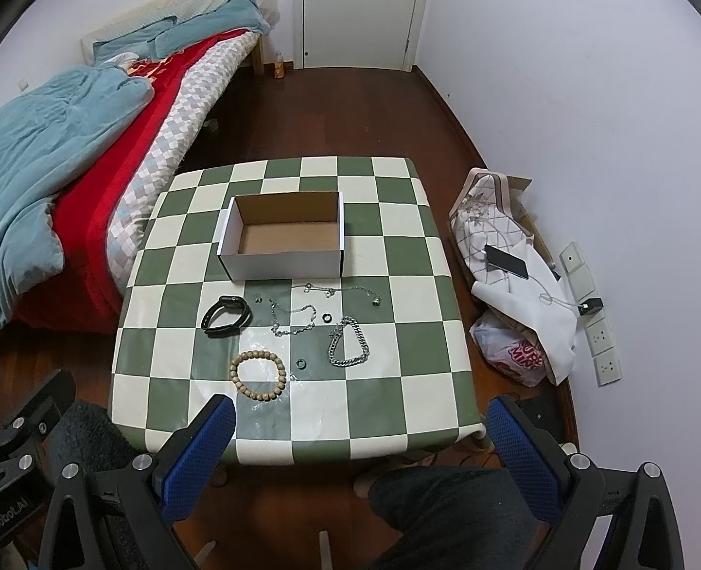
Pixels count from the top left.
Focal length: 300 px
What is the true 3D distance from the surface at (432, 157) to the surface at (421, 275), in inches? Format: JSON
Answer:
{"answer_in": 44}
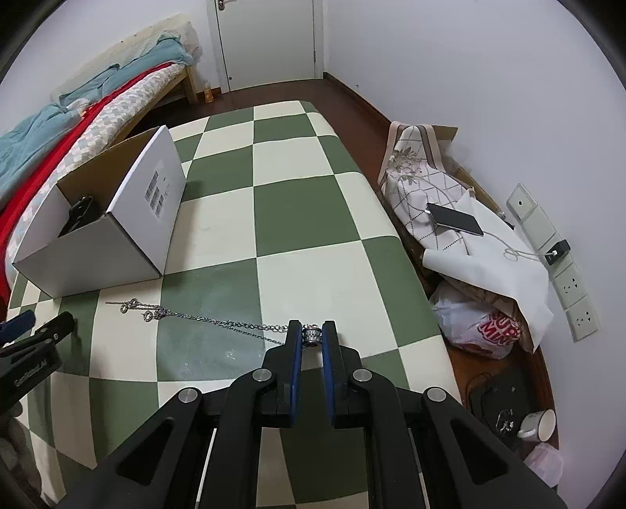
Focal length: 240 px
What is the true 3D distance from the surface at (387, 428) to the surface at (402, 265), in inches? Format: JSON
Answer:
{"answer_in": 5}
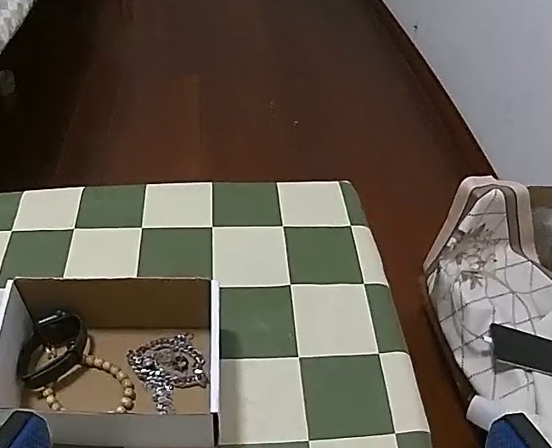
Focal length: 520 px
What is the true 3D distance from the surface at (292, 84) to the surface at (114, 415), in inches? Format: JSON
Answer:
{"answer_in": 56}
